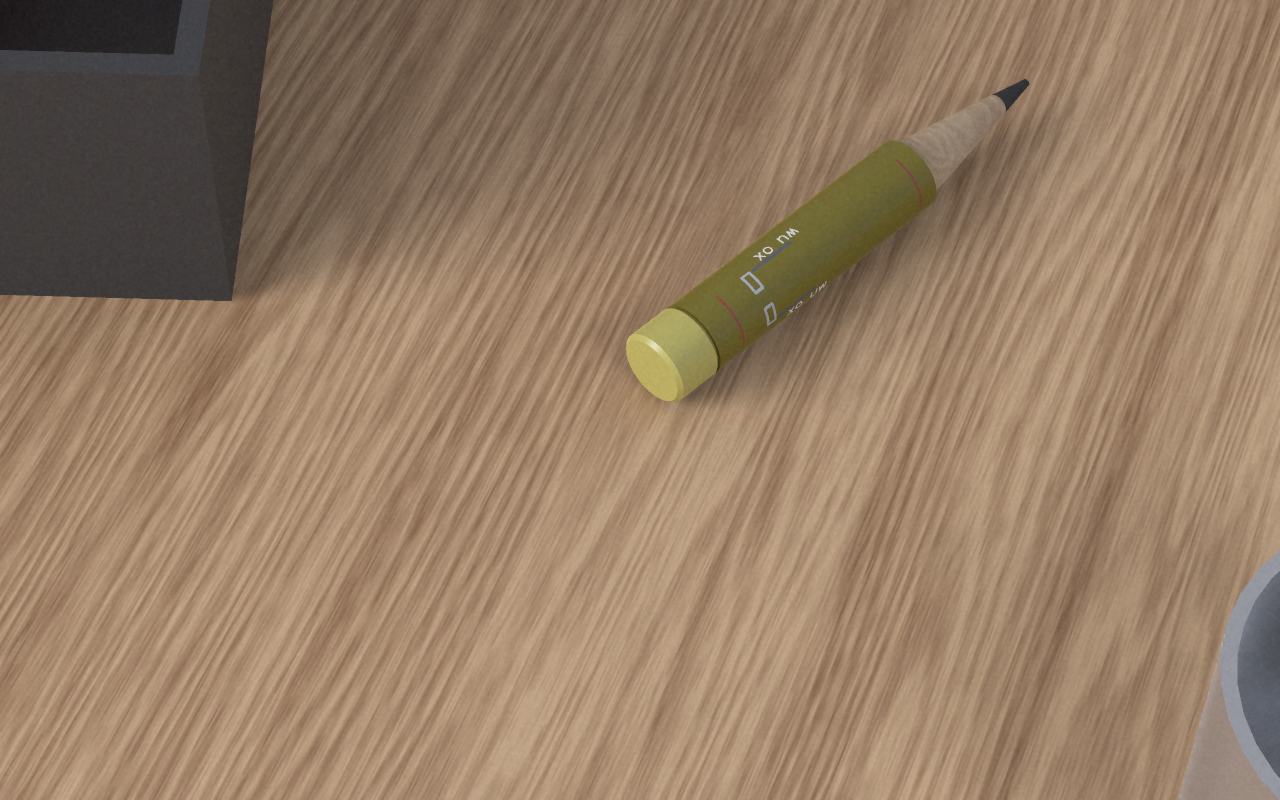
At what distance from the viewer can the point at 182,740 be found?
2.183 feet

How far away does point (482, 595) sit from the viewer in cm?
68.8

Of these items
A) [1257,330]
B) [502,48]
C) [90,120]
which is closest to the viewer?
[90,120]

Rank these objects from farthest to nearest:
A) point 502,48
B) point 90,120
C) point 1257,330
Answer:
point 502,48
point 1257,330
point 90,120

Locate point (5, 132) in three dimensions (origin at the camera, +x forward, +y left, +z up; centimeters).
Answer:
(69.4, 13.7, 5.8)

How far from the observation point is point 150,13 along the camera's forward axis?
789 mm

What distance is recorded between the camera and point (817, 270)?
2.384 feet

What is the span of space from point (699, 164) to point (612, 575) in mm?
120

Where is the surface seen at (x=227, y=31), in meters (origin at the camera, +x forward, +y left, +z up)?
(0.719, 0.092, 0.083)

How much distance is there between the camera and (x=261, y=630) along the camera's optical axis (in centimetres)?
68.2

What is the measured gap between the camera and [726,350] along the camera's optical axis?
715 mm

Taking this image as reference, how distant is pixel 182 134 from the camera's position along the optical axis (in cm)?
69.3

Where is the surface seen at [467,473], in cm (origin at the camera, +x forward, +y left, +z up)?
(70.8, 3.8, -1.6)

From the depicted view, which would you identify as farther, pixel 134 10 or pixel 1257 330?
pixel 134 10

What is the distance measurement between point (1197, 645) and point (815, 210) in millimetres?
133

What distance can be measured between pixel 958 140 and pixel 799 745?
0.163 meters

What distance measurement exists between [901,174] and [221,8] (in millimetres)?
160

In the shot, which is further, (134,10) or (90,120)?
(134,10)

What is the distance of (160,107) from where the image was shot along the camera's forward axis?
27.01 inches

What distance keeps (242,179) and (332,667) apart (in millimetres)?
133

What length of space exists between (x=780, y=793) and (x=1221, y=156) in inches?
8.18

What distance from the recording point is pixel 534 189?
0.759m
